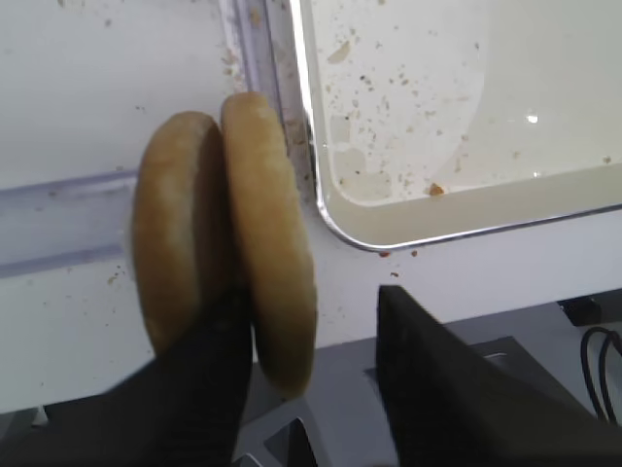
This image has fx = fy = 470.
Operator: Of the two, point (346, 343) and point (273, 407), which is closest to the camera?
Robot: point (346, 343)
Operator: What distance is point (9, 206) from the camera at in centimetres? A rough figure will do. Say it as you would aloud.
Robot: eighteen centimetres
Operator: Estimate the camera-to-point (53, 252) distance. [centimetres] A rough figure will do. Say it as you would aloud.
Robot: nineteen centimetres
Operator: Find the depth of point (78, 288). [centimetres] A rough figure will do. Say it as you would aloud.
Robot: twenty centimetres
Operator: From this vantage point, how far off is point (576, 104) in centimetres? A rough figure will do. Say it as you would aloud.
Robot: twenty-one centimetres
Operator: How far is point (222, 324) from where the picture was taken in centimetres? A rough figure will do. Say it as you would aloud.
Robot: ten centimetres
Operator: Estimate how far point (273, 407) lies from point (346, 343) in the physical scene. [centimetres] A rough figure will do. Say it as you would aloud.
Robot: twenty-one centimetres
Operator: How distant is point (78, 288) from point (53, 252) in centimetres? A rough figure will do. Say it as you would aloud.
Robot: two centimetres
